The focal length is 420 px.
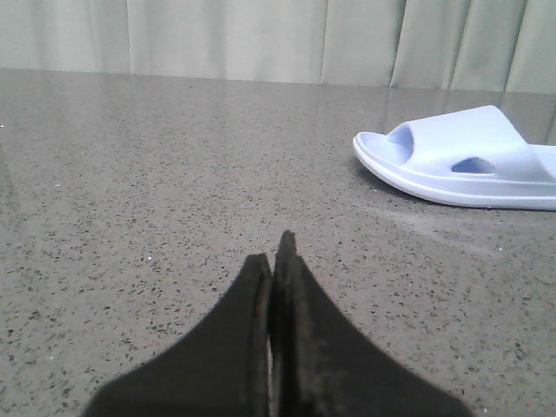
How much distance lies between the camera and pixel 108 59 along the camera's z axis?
0.697m

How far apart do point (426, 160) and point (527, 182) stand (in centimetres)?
7.5

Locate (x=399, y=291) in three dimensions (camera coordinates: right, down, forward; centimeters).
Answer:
(6.7, 5.7, 23.9)

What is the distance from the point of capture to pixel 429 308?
22.7cm

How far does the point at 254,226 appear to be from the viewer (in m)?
0.296

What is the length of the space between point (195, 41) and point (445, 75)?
1.350 feet

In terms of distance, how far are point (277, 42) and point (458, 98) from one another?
0.974ft

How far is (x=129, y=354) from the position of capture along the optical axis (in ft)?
0.630

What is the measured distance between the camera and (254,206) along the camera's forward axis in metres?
0.322

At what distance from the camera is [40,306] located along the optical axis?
217mm

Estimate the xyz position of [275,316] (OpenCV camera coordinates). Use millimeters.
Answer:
(-1, 32, 109)

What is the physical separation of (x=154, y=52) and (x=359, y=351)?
2.308ft

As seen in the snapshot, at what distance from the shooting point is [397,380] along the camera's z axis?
0.064 meters

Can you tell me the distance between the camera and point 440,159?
34.0cm

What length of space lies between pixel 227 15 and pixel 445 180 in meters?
0.482

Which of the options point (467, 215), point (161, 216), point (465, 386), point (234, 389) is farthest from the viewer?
point (467, 215)

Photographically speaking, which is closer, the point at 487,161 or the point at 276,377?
the point at 276,377

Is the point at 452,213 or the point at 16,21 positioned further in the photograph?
the point at 16,21

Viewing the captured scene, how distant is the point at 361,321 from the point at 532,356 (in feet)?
0.259

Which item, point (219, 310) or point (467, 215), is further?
point (467, 215)

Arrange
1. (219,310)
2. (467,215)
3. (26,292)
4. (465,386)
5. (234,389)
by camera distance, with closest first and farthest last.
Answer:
(234,389) → (219,310) → (465,386) → (26,292) → (467,215)

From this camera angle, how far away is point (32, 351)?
191mm

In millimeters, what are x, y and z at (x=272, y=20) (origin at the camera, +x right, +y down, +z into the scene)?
(-10, -266, 673)
